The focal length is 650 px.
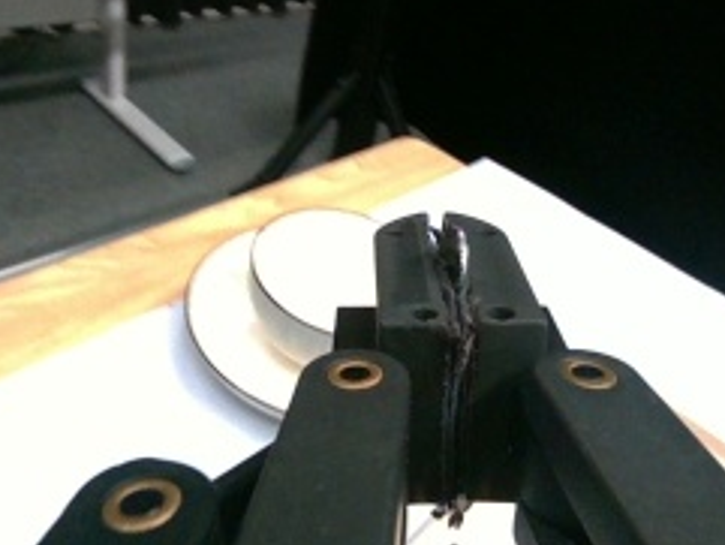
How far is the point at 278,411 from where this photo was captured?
35.5 cm

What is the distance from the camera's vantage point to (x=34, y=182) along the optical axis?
1.533 m

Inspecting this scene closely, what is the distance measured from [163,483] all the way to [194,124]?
1.939m

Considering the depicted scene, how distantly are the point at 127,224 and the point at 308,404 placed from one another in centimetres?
151.2

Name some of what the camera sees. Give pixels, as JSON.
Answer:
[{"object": "thin spoon handle", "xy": [452, 251]}]

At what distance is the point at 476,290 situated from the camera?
8.8 cm

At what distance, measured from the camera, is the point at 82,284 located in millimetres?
462

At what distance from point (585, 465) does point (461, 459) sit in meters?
0.025

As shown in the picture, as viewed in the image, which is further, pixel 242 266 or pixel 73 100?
pixel 73 100

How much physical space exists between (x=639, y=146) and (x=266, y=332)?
0.995 m

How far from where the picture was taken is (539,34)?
1266 mm

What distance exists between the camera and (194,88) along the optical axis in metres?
2.052

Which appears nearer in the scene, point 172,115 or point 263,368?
point 263,368

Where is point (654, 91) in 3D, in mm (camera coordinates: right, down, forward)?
(512, -316, 1120)

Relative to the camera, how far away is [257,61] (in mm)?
2308

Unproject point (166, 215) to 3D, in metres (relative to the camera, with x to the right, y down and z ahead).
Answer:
(-0.459, -0.135, 1.534)

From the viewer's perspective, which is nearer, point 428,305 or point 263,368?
point 428,305

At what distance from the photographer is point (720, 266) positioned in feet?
3.608
